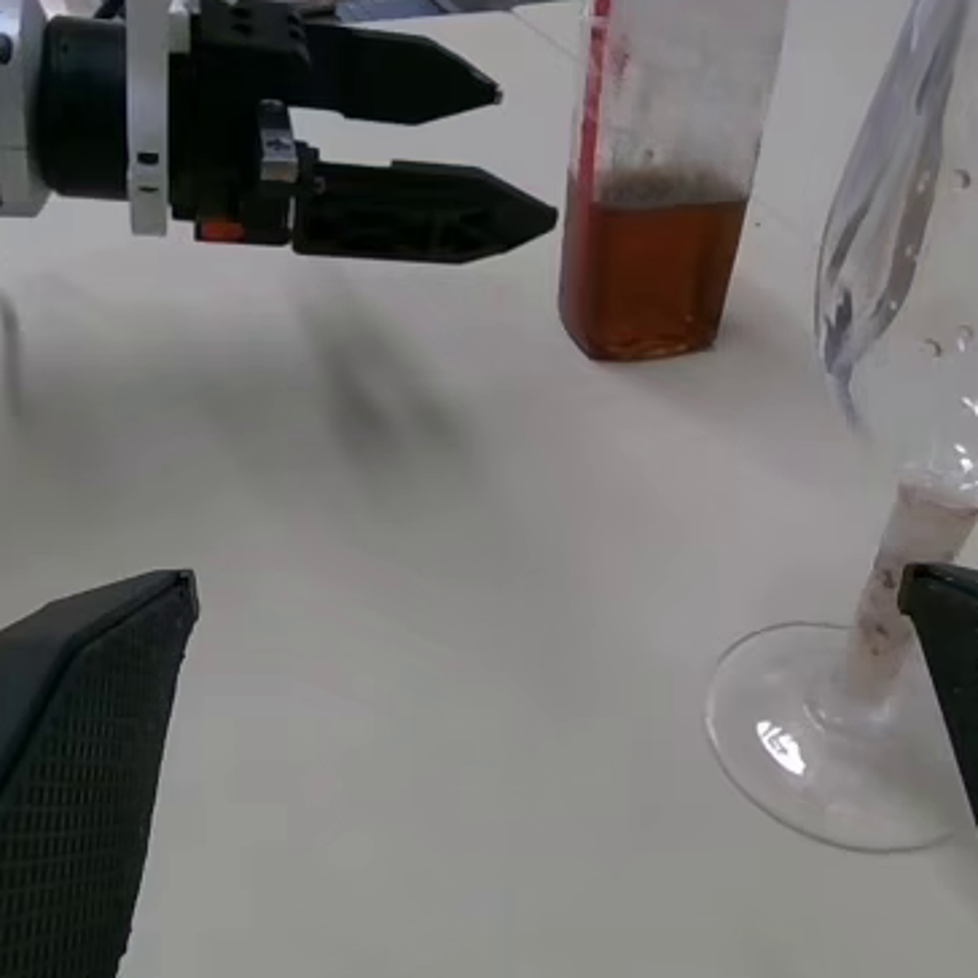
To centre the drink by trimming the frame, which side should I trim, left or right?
left
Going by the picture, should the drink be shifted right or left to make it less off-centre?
left
